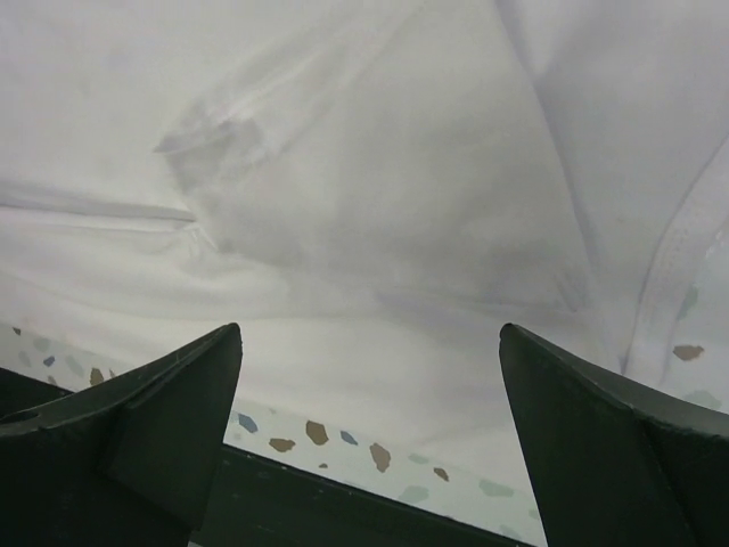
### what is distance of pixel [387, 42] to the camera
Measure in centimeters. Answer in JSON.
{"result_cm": 17.2}

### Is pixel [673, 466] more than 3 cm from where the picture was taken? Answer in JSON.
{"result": true}

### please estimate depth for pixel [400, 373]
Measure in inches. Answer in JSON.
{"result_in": 9.1}

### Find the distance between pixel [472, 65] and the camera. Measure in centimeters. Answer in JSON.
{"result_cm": 16.6}

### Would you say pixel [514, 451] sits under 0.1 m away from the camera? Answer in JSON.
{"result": false}

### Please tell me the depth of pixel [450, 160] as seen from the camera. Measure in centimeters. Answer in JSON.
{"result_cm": 18.1}

